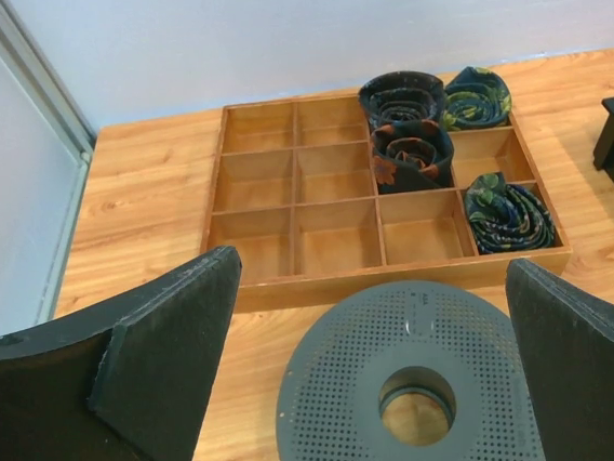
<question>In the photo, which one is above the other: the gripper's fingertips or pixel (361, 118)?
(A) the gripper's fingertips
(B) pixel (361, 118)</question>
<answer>B</answer>
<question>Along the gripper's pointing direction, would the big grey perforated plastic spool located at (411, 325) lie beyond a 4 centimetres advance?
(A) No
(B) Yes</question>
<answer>B</answer>
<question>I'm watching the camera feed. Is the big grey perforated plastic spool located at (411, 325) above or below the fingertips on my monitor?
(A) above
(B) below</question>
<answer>B</answer>
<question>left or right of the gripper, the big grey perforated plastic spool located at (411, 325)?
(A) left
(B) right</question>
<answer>B</answer>
